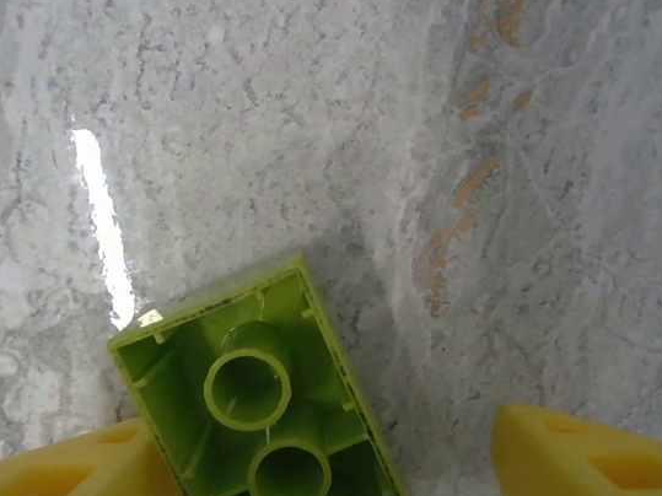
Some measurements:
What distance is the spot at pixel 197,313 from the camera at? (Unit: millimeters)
approx. 70 mm
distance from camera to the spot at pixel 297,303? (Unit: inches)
approx. 3.5 in
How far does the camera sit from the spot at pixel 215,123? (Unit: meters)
approx. 0.090 m
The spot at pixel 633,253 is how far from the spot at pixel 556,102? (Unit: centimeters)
approx. 3.5 cm
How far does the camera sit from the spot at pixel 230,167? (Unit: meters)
approx. 0.091 m
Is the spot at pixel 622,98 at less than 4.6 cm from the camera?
no
